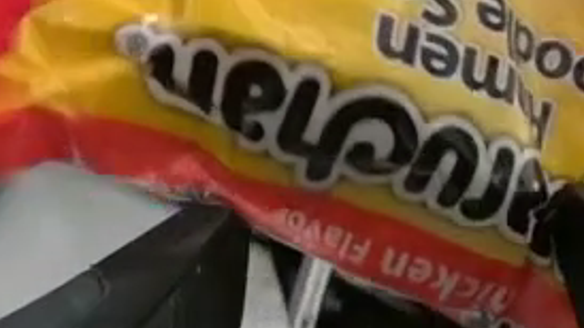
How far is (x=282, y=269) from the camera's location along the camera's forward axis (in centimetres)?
66.4

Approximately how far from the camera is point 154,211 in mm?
617

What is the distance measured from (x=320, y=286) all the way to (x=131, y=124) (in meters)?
0.545

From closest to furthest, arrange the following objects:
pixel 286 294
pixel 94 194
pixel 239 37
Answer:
pixel 239 37 < pixel 94 194 < pixel 286 294

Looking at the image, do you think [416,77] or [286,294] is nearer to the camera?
[416,77]

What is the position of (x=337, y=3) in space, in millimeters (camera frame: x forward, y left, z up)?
(95, -7, 23)

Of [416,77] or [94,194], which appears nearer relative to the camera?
[416,77]

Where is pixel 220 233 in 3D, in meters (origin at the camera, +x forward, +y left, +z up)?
(0.091, 0.009, -0.009)

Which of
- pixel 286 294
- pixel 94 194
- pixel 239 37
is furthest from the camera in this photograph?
pixel 286 294

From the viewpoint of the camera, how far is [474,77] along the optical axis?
9.6 centimetres

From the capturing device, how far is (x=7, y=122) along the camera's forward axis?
9.2 cm

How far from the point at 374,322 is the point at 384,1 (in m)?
0.676

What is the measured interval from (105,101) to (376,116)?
0.036 m

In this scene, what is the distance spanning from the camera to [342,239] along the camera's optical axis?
4.02 inches

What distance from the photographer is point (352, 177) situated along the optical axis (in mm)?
97

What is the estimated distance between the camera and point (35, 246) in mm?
472

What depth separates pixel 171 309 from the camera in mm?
75

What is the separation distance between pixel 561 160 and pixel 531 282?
1.9 centimetres

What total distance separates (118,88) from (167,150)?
11 mm

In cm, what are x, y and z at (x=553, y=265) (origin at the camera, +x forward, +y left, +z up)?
(10.4, -4.0, -1.5)

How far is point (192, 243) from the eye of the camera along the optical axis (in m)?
0.085

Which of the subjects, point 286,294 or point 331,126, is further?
point 286,294
